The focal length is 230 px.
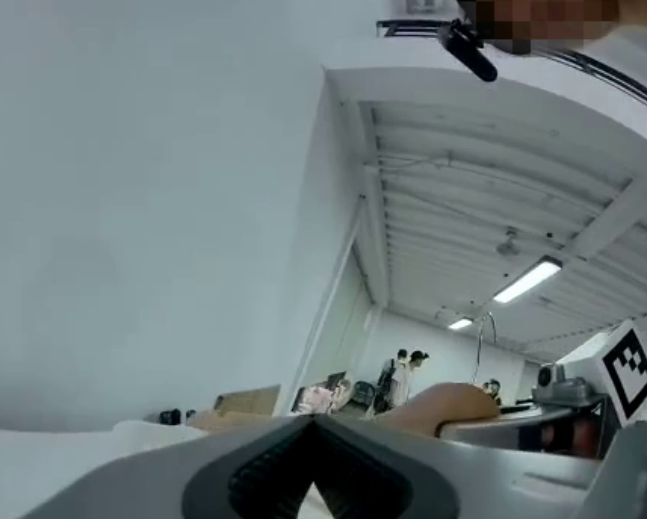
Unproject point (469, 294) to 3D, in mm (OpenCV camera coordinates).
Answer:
(2448, 503, 3450)

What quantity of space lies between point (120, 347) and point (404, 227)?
2.72 meters

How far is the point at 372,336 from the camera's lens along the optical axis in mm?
5024

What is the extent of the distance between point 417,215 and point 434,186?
1.586 feet

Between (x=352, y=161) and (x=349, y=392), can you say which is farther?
(x=349, y=392)

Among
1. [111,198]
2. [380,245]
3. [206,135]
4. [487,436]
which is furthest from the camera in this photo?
[380,245]

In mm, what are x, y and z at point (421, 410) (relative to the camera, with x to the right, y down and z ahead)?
(79, 116, 147)

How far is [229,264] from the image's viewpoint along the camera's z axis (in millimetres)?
806

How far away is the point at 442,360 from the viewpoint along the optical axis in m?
4.43

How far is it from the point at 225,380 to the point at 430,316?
188.25 inches

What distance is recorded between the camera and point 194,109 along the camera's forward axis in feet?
1.83

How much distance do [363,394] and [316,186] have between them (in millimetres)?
4996

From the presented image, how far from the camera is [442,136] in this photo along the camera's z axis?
1464 millimetres

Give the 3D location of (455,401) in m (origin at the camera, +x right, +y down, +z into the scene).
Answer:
(0.110, 0.110, 0.147)

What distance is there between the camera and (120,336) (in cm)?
45.2

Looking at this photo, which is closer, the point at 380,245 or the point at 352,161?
the point at 352,161

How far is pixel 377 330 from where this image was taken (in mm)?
5084

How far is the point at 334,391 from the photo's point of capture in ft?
12.66

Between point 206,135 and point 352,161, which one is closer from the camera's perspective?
point 206,135

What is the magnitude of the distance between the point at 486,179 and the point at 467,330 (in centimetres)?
420.2

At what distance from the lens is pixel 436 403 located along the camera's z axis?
149 millimetres

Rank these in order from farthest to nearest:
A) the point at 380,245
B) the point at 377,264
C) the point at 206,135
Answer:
the point at 377,264, the point at 380,245, the point at 206,135

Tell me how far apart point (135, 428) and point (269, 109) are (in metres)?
1.02
